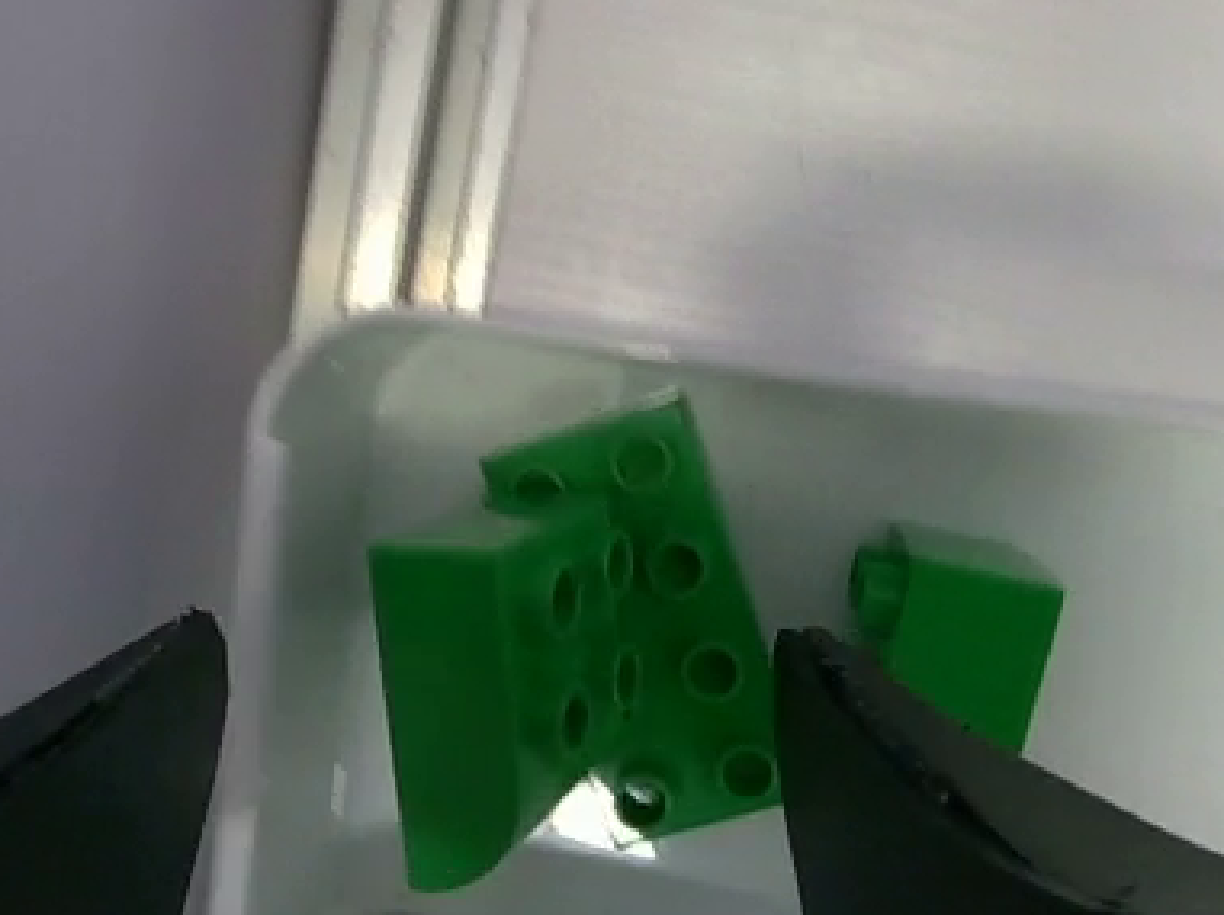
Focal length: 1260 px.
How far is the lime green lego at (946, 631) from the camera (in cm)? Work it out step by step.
Physical size ≈ 2.5 cm
Edges: (851, 607), (1047, 658)
Size in the image = √((1047 − 851)² + (658 − 607)²) = 203 px
Distance = focal length × physical size ÷ size in the image = 1260 × 2.5 ÷ 203 = 15.5 cm
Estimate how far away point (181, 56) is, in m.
0.182
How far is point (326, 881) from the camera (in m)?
0.207
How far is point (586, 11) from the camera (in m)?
0.190
